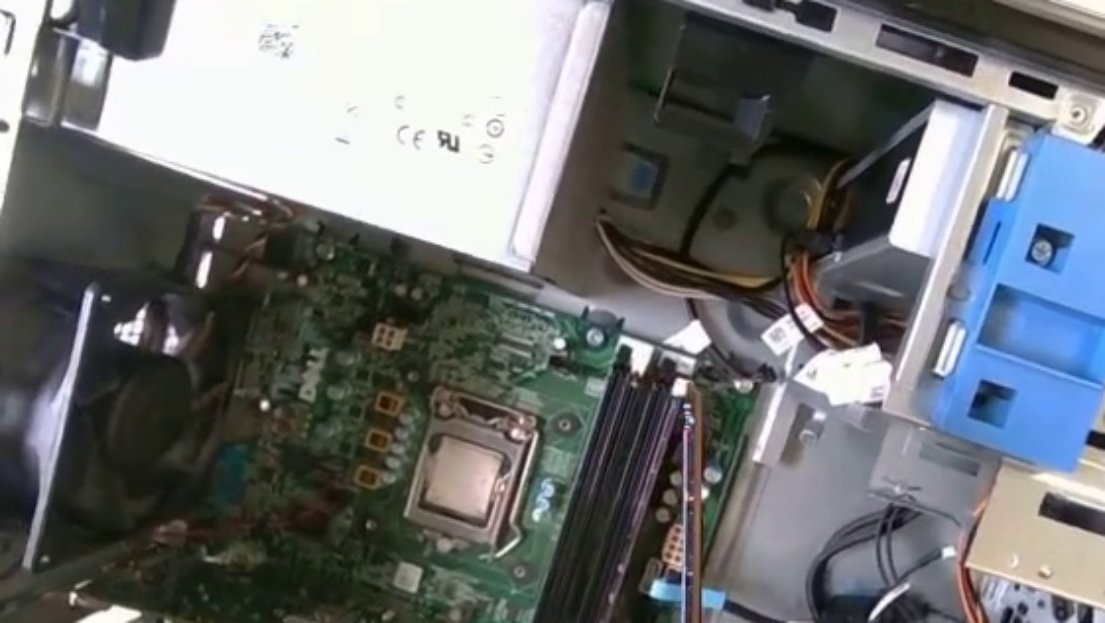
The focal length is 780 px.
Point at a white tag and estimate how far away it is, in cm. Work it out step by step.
Location: (780, 336)
Endpoints: (769, 345), (814, 313)
Size in pixels = sqrt((814 - 769)**2 + (345 - 313)**2) = 55 px
Physical size ~ 2.4 cm
Depth = focal length * physical size / size in pixels = 780 * 2.4 / 55 = 34.0 cm
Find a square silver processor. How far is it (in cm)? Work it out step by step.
Location: (479, 444)
Endpoints: (458, 538), (489, 402)
Size in pixels = sqrt((489 - 458)**2 + (538 - 402)**2) = 139 px
Physical size ~ 6.7 cm
Depth = focal length * physical size / size in pixels = 780 * 6.7 / 139 = 37.6 cm
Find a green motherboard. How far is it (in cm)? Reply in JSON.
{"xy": [414, 409], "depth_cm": 36.8}
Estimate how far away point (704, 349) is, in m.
0.366
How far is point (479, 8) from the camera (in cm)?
21.0
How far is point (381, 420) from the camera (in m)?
0.369
